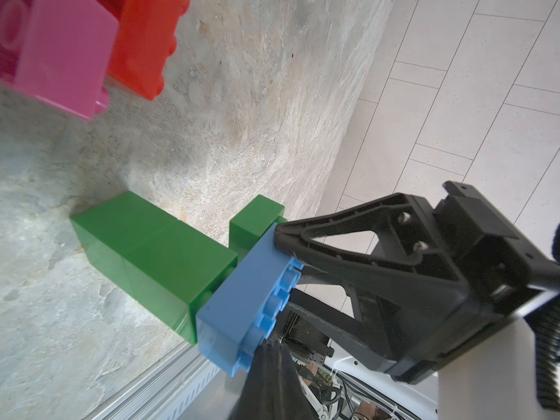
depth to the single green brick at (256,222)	128 mm
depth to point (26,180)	87 mm
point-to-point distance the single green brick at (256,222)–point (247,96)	110 mm
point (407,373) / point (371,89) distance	633 mm
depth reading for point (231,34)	153 mm
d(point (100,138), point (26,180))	31 mm
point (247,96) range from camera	190 mm
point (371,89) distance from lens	616 mm
